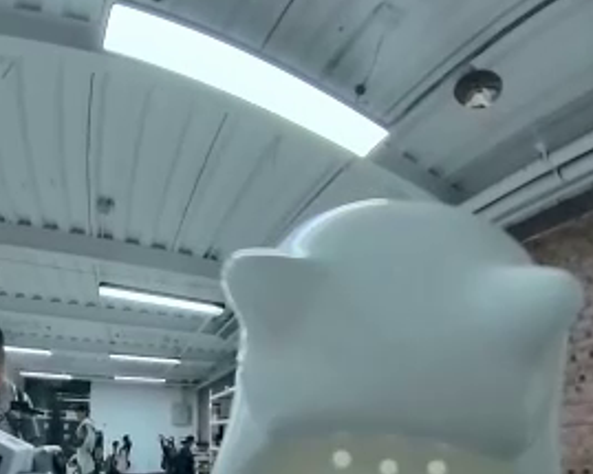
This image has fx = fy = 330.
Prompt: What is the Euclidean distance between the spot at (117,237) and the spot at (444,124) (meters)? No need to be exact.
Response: 2.5 meters

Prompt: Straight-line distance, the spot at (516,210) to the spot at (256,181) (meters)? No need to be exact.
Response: 1.6 meters

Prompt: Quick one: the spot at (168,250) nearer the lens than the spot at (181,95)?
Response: no

